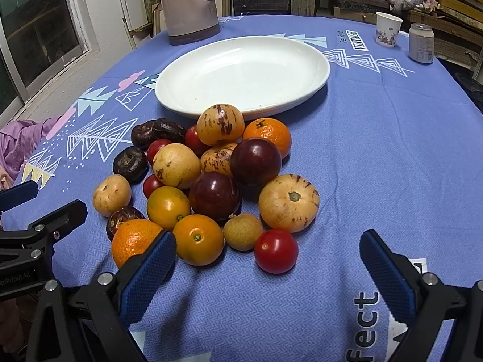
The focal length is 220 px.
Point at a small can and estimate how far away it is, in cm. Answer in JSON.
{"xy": [422, 37], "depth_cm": 33.7}
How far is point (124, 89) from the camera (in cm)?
36.9
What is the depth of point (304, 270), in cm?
14.8
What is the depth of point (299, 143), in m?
0.234
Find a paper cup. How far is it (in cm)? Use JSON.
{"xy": [388, 24], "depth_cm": 39.6}
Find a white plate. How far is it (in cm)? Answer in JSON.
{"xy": [265, 76], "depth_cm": 32.0}
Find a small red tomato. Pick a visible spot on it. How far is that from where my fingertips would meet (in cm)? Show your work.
Where the fingertips would meet: at (268, 231), depth ≈ 12.9 cm
Small red tomato: at (275, 249), depth ≈ 13.5 cm
Ahead = object depth - fingertip depth = 13.5 - 12.9 = 0.6 cm
Right of the fingertips ≈ 0.4 cm
Down from the fingertips ≈ 1.4 cm
Distance = √(ahead² + right² + down²) = √(0.6² + 0.4² + 1.4²) = 1.6 cm
